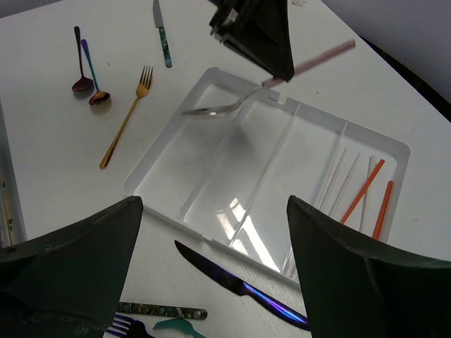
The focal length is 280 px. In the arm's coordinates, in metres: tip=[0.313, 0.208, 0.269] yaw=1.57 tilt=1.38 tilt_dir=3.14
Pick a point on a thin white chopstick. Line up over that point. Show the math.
Thin white chopstick: pixel (343, 188)
Spot straight below the gripper: (219, 273)
Offset right in the image: about 0.187 m
Offset up in the image: about 0.122 m
Image right, in the arm's axes = (cos(yaw), sin(yaw)) = (cos(1.57), sin(1.57)) = (0.001, 1.000)
Image up, in the arm's axes = (-sin(yaw), cos(yaw)) = (-1.000, 0.001)
Move = offset right * image right + offset up * image up = 0.187 * (0.001, 1.000) + 0.122 * (-1.000, 0.001) = (-0.122, 0.187) m
Goal = tip + move = (0.313, 0.208) + (-0.122, 0.187) = (0.191, 0.395) m
Length of the move = sqrt((-0.122)^2 + 0.187^2) = 0.223 m
Lined up before the move (within 0.02 m)? 0.223 >= 0.02, so no
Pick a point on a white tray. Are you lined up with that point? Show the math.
White tray: pixel (220, 177)
Spot straight below the gripper: (219, 273)
Offset right in the image: about -0.001 m
Offset up in the image: about 0.140 m
Image right, in the arm's axes = (cos(yaw), sin(yaw)) = (cos(1.57), sin(1.57)) = (0.001, 1.000)
Image up, in the arm's axes = (-sin(yaw), cos(yaw)) = (-1.000, 0.001)
Move = offset right * image right + offset up * image up = -0.001 * (0.001, 1.000) + 0.140 * (-1.000, 0.001) = (-0.140, -0.001) m
Goal = tip + move = (0.313, 0.208) + (-0.140, -0.001) = (0.173, 0.207) m
Length of the move = sqrt((-0.140)^2 + (-0.001)^2) = 0.140 m
Lined up (within 0.02 m)? 0.140 >= 0.02, so no
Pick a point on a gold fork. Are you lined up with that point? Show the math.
Gold fork: pixel (143, 88)
Spot straight below the gripper: (219, 273)
Offset right in the image: about -0.148 m
Offset up in the image: about 0.324 m
Image right, in the arm's axes = (cos(yaw), sin(yaw)) = (cos(1.57), sin(1.57)) = (0.001, 1.000)
Image up, in the arm's axes = (-sin(yaw), cos(yaw)) = (-1.000, 0.001)
Move = offset right * image right + offset up * image up = -0.148 * (0.001, 1.000) + 0.324 * (-1.000, 0.001) = (-0.324, -0.148) m
Goal = tip + move = (0.313, 0.208) + (-0.324, -0.148) = (-0.011, 0.060) m
Length of the move = sqrt((-0.324)^2 + (-0.148)^2) = 0.356 m
Lined up (within 0.02 m)? 0.356 >= 0.02, so no
